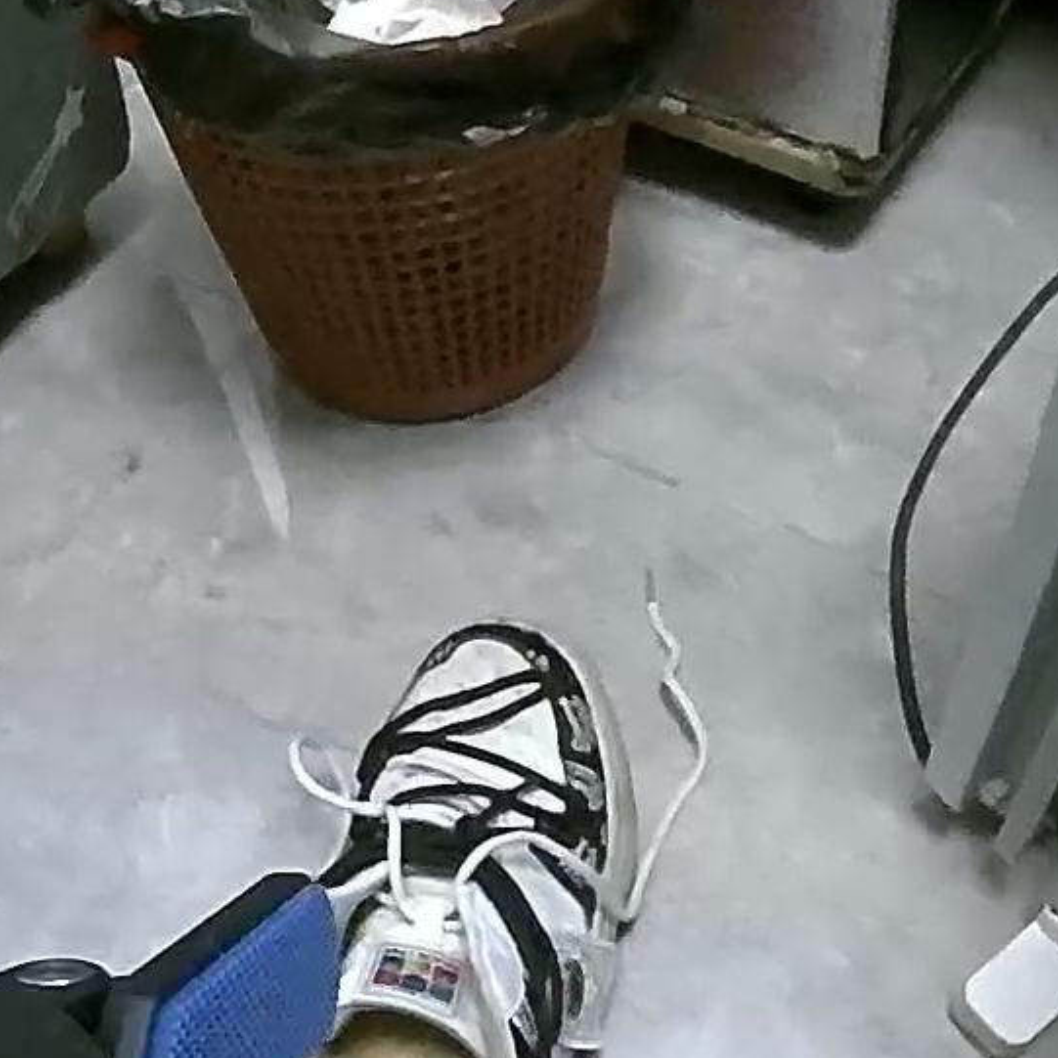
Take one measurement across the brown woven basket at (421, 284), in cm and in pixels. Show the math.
True span ≈ 18.5 cm
Opposite edges: (227, 262), (605, 272)
Span in the image = √((605 - 227)² + (272 - 262)²) = 378 px
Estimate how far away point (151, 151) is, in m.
0.857
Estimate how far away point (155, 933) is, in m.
0.583
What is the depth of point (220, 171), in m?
0.590
